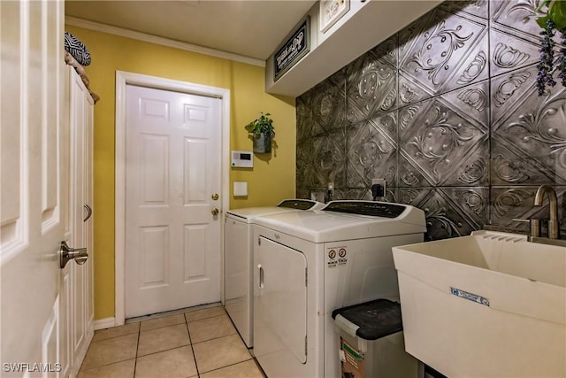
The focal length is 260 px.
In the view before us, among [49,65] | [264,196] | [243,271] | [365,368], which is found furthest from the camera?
[264,196]

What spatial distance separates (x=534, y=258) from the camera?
36.8 inches

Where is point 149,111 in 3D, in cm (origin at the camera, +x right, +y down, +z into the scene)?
(-121, -71, 231)

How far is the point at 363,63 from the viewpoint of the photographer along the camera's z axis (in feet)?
6.40

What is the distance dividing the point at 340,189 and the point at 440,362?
1.53m

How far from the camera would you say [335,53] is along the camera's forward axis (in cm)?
194

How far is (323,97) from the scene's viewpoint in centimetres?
244

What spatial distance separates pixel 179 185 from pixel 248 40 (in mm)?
1482

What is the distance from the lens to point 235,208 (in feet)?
8.53

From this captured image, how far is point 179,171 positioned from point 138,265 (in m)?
0.91

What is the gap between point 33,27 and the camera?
1.56 ft

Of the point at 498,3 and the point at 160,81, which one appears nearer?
the point at 498,3

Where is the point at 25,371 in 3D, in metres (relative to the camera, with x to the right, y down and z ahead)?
(-0.44, 0.31, 0.43)

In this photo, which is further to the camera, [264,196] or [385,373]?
[264,196]

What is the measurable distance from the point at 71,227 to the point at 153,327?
1.21 meters

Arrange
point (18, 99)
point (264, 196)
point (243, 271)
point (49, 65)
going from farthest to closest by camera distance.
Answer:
1. point (264, 196)
2. point (243, 271)
3. point (49, 65)
4. point (18, 99)

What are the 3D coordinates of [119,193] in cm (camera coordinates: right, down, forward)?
(-139, 4, 217)

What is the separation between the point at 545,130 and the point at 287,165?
6.87 feet

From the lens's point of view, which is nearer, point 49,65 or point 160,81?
point 49,65

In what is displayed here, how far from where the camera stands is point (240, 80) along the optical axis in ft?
8.65

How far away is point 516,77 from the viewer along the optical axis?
1108mm

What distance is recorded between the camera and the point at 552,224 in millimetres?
941

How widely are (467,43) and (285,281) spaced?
1.53 meters
